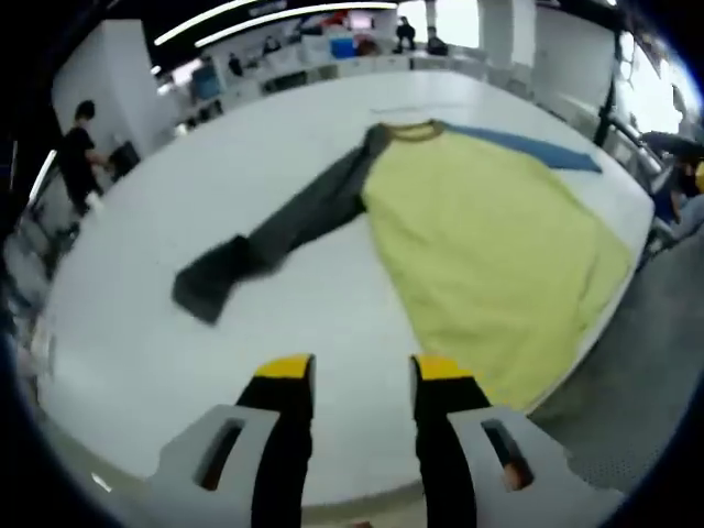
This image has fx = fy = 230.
<question>How far is the point at column 292, row 330 from where the picture was taken? Use a full sentence.</question>
<answer>The distance from the camera to the point at column 292, row 330 is 189 mm.</answer>
<question>How far is the point at column 342, row 153 from where the picture was taken? Use a full sentence.</question>
<answer>The distance from the camera to the point at column 342, row 153 is 361 mm.</answer>
<question>How far is the point at column 299, row 121 from where the picture was taken? Use a full sentence.</question>
<answer>The distance from the camera to the point at column 299, row 121 is 494 mm.</answer>
<question>How far is the point at column 300, row 122 from where the picture was taken? Use a full sentence.</question>
<answer>The distance from the camera to the point at column 300, row 122 is 487 mm.</answer>
